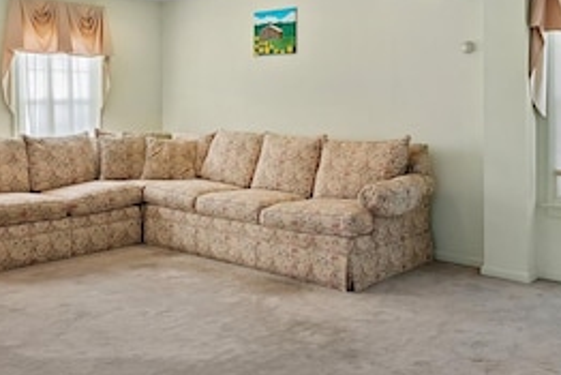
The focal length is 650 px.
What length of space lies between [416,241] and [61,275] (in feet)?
8.70

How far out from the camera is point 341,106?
5710 mm

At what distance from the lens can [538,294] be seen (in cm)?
427

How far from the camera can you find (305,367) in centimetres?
311

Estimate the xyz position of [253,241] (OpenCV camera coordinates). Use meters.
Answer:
(-0.20, 0.40, 5.00)

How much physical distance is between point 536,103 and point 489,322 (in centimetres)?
165

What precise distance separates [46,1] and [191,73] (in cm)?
166

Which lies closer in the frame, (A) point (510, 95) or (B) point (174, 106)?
(A) point (510, 95)

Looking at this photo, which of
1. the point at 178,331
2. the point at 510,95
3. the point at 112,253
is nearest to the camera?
the point at 178,331

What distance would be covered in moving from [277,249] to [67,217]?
5.94ft

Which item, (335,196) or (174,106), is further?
(174,106)

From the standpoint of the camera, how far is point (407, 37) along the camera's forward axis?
5.18 m

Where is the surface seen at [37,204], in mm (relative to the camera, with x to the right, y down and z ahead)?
(-1902, 121, 5099)

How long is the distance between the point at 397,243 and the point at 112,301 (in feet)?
6.67

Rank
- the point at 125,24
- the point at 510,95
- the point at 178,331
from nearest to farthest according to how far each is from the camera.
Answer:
the point at 178,331 < the point at 510,95 < the point at 125,24

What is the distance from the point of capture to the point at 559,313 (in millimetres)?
3871

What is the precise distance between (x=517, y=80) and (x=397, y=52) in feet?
3.61

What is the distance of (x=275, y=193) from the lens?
17.6 ft

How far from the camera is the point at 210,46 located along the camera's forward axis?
679 cm

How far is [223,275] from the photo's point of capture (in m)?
4.79

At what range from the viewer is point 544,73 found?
4476 millimetres

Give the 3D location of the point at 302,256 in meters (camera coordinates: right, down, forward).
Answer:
(0.16, 0.47, 4.65)

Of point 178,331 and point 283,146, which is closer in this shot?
point 178,331
